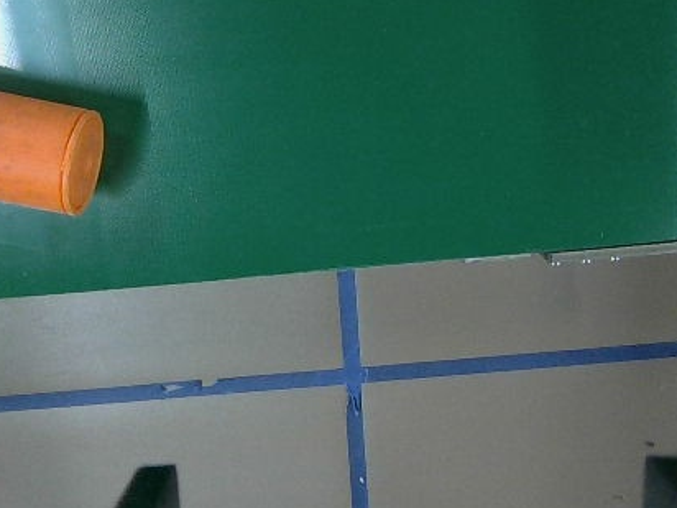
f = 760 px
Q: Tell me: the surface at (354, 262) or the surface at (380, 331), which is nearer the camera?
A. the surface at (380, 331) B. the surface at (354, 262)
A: B
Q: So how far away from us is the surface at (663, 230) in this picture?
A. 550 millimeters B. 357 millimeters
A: B
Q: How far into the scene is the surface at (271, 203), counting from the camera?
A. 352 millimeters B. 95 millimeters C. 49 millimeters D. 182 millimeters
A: A
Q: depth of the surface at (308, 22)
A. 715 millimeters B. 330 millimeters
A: B
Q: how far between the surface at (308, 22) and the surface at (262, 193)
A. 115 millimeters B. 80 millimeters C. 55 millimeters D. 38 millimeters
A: B
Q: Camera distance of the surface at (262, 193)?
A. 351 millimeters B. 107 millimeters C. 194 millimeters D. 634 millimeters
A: A
